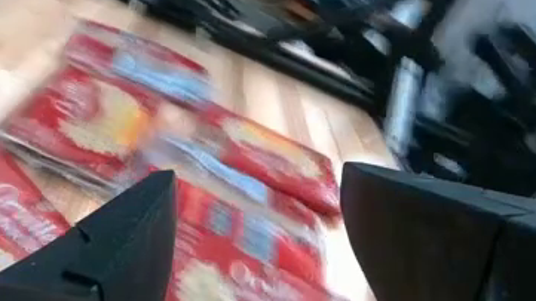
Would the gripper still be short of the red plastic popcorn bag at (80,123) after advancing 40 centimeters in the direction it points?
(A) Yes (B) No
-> (B)
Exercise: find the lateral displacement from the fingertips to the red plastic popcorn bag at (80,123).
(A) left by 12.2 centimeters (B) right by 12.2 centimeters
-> (A)
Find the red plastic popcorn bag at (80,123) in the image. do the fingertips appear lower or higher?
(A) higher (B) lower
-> (B)
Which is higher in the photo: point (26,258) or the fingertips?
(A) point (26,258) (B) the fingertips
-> (B)
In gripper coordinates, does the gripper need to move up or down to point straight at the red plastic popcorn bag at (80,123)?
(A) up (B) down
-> (B)
